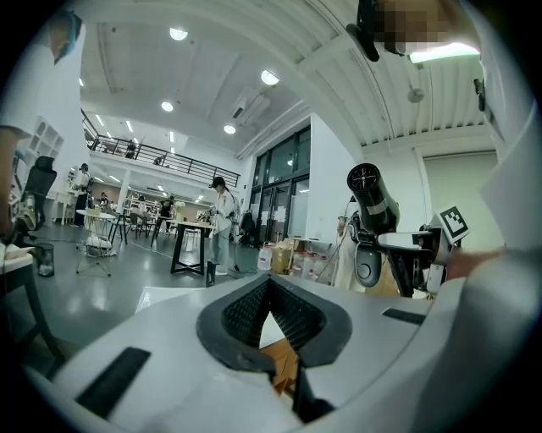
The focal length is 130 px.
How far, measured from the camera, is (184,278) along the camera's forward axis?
1.39 meters

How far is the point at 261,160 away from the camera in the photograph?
600.1cm

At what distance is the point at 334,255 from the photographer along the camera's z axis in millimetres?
1904

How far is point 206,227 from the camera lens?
1686mm

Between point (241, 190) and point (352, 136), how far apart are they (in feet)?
17.37

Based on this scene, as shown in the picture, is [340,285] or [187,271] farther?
[187,271]

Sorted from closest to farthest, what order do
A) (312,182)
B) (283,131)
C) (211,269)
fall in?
(211,269)
(312,182)
(283,131)

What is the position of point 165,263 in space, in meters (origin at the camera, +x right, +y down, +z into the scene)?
(-1.676, 0.868, 1.673)

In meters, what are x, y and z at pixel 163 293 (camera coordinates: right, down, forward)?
(-0.452, 0.364, 0.403)

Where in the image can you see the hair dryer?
(373, 194)

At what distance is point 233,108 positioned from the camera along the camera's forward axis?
13.893ft

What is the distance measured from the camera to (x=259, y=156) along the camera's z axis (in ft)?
20.11

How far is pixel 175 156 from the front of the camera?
5045 millimetres

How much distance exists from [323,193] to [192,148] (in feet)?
20.76

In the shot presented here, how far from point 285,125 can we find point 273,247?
4364 millimetres

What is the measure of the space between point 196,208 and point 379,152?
927.0 centimetres

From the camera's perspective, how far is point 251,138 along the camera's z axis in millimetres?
5752

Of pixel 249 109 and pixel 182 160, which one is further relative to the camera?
pixel 182 160
